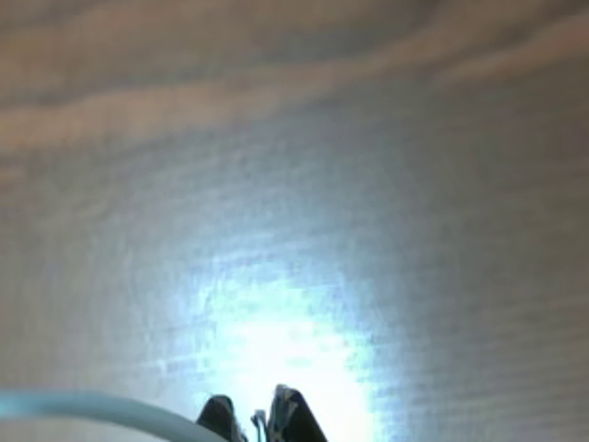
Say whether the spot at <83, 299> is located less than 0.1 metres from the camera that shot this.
No

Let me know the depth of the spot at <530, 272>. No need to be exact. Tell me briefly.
Somewhere near 0.20 metres.

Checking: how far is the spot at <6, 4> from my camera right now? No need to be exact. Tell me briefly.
Around 0.19 metres.

